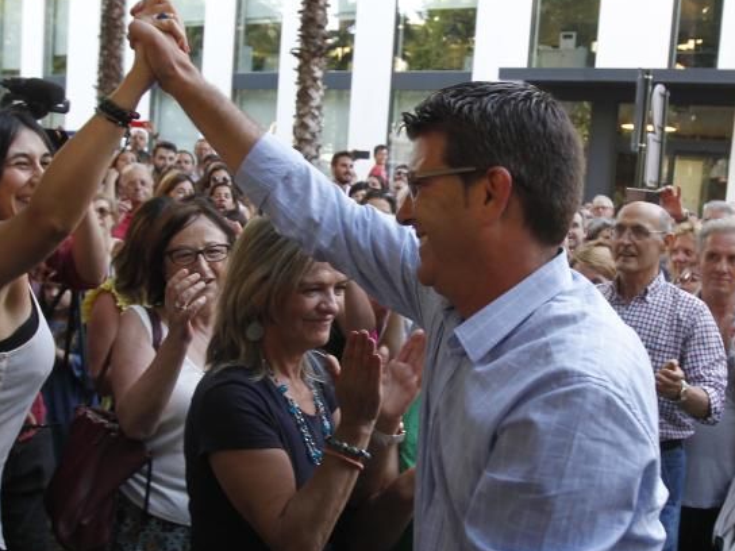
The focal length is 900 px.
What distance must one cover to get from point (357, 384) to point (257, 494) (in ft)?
1.25

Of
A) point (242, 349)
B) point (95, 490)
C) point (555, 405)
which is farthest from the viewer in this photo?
point (95, 490)

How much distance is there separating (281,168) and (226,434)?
0.62 meters

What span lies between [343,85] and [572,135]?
818 inches

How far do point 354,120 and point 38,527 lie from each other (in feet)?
62.1

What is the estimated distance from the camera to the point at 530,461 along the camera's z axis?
4.43ft

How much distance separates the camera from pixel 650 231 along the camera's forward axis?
161 inches

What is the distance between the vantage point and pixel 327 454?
1.89 meters

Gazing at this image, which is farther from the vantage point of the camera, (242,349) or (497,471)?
(242,349)

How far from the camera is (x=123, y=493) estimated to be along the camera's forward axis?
2.97 meters

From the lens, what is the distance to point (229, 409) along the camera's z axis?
2106mm

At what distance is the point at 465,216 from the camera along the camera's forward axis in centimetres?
156

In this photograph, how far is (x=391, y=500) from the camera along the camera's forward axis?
94.2 inches

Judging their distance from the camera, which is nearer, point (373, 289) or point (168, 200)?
point (373, 289)

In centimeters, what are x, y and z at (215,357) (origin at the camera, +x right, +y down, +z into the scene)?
(-39, 21, 235)

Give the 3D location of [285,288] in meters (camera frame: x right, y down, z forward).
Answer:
(-0.21, 0.03, 2.32)

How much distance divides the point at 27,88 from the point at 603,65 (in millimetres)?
16415

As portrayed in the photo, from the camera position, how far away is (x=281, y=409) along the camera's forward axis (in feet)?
7.26

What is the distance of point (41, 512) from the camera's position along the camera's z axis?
3145 millimetres

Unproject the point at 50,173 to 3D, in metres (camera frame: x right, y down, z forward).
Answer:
(-0.70, -0.23, 2.06)

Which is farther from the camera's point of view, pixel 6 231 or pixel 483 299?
pixel 6 231

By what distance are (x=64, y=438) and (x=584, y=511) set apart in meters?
3.36

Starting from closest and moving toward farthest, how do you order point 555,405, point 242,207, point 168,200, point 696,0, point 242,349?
point 555,405
point 242,349
point 168,200
point 242,207
point 696,0
